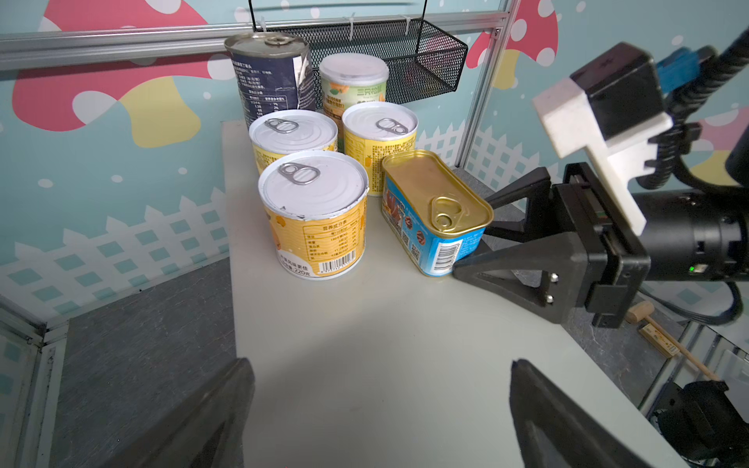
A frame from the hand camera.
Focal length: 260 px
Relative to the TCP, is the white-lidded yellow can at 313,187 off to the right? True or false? false
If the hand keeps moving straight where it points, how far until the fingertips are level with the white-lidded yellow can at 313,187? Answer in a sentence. Projected onto the approach axis, the distance from the fingertips to the white-lidded yellow can at 313,187 comes to 11.2 cm.
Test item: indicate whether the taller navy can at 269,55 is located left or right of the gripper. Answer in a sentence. Relative to the gripper, the taller navy can at 269,55 is on the left.
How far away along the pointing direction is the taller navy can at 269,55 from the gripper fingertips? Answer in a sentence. Depth-wise, along the approach, the taller navy can at 269,55 lies in front of the fingers by 20.0 cm.
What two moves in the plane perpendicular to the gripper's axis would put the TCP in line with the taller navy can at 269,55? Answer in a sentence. The sideways and vertical offset from the gripper's axis to the taller navy can at 269,55 is 9.1 cm to the left and 10.9 cm up.
